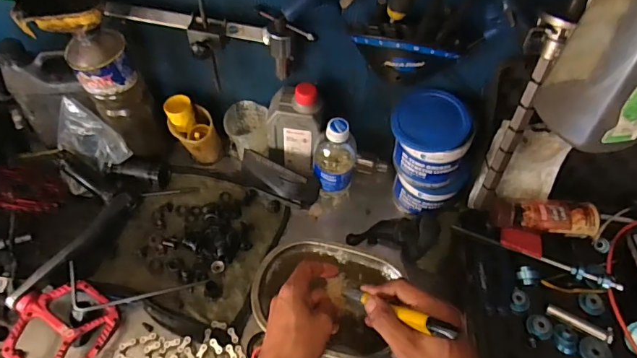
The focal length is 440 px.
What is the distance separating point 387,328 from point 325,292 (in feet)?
0.371

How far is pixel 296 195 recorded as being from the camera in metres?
0.688

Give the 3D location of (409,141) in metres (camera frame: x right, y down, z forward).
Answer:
(0.122, -0.050, 0.586)

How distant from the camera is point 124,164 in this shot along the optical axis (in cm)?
70.6

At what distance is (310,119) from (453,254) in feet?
0.934

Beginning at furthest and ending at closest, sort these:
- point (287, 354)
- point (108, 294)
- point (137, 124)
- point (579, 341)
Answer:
1. point (137, 124)
2. point (108, 294)
3. point (579, 341)
4. point (287, 354)

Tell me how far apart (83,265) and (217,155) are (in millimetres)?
252

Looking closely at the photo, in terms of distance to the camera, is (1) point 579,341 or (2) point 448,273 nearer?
(1) point 579,341

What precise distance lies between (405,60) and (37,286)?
546 mm

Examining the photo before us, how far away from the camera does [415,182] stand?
2.073 feet

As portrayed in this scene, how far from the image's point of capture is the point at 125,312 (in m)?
0.621

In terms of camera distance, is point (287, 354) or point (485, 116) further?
point (485, 116)

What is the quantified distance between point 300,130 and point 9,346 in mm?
447

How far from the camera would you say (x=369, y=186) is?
0.739 meters

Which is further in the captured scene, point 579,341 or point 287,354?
point 579,341

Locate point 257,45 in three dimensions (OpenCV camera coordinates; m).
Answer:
(-0.082, -0.180, 0.598)

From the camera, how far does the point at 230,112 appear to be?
0.709m

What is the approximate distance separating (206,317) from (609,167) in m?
0.611

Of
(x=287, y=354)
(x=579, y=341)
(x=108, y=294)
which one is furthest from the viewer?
(x=108, y=294)

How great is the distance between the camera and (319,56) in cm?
61.1

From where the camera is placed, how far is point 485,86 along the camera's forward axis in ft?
1.885

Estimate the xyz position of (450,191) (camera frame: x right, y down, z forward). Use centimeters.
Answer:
(19.3, 1.8, 64.5)

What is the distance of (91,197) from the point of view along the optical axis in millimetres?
717
